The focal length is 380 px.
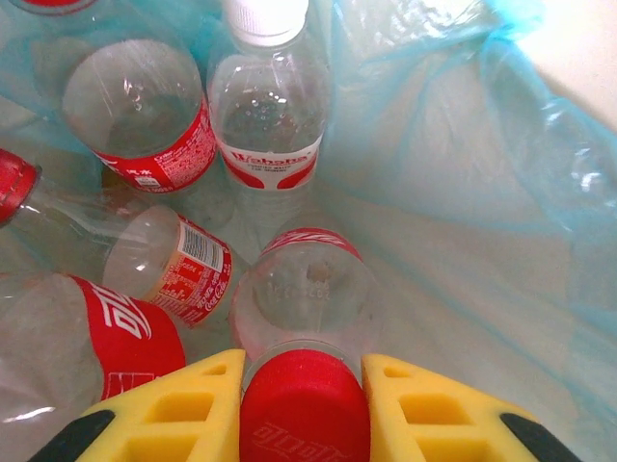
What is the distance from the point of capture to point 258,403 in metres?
0.070

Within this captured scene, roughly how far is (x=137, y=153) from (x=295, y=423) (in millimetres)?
143

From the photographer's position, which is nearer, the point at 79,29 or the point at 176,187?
the point at 79,29

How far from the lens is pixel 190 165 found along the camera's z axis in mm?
193

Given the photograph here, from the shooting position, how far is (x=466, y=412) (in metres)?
0.065

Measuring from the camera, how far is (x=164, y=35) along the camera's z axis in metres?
0.147

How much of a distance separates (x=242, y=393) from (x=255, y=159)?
12.6 centimetres

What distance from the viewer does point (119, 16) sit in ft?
0.447

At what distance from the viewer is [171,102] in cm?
16.6

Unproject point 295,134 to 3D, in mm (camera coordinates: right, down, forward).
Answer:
(-3, -45, 173)

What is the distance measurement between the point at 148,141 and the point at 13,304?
0.086 metres

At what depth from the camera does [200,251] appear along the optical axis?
199 mm

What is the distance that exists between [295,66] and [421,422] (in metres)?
0.134

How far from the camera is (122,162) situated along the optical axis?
17.1 centimetres

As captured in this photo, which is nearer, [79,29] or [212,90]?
[79,29]

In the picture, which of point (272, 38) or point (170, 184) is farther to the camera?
point (170, 184)

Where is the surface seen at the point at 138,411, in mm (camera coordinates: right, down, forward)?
(-28, 30, 64)

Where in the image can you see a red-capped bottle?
(307, 289)
